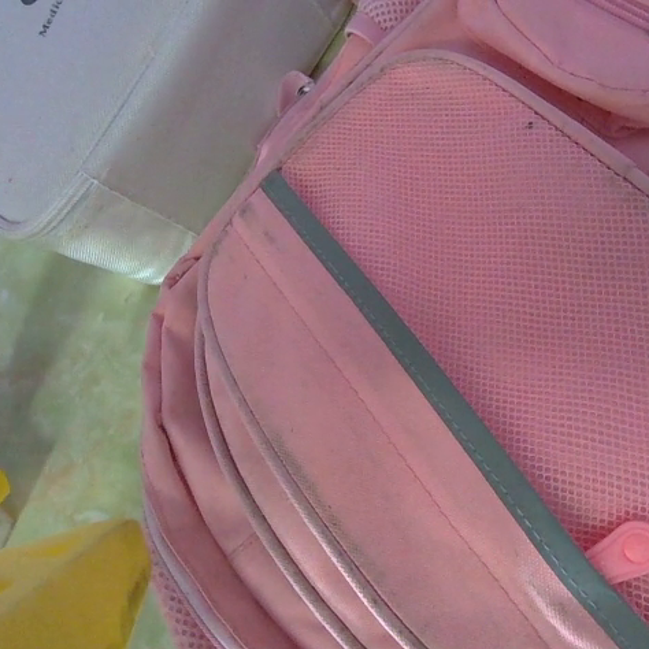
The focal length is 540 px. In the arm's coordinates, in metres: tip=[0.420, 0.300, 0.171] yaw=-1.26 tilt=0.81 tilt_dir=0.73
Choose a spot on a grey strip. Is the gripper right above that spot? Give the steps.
Grey strip: pixel (630, 633)
Going straight down, the gripper lands at: (508, 517)
Offset right in the image ≈ 0.030 m
Offset up in the image ≈ -0.031 m
Image right, in the arm's axes = (cos(yaw), sin(yaw)) = (cos(-1.26), sin(-1.26)) = (0.306, -0.952)
Image up, in the arm's axes = (-sin(yaw), cos(yaw)) = (0.952, 0.306)
Move = offset right * image right + offset up * image up = 0.030 * (0.306, -0.952) + (-0.031) * (0.952, 0.306) = (-0.020, -0.038) m
New position = tip + move = (0.420, 0.300) + (-0.020, -0.038) = (0.400, 0.262) m
Length of the move = sqrt((-0.020)^2 + (-0.038)^2) = 0.043 m
Lined up (within 0.02 m)? 0.043 >= 0.02, so no
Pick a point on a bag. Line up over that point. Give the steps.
Bag: pixel (459, 362)
Going straight down, the gripper lands at: (508, 517)
Offset right in the image ≈ -0.010 m
Offset up in the image ≈ 0.047 m
Image right, in the arm's axes = (cos(yaw), sin(yaw)) = (cos(-1.26), sin(-1.26)) = (0.306, -0.952)
Image up, in the arm's axes = (-sin(yaw), cos(yaw)) = (0.952, 0.306)
Move = offset right * image right + offset up * image up = -0.010 * (0.306, -0.952) + 0.047 * (0.952, 0.306) = (0.042, 0.024) m
New position = tip + move = (0.420, 0.300) + (0.042, 0.024) = (0.462, 0.324) m
Length of the move = sqrt(0.042^2 + 0.024^2) = 0.048 m
Lined up before moving (within 0.02 m)? 0.048 >= 0.02, so no
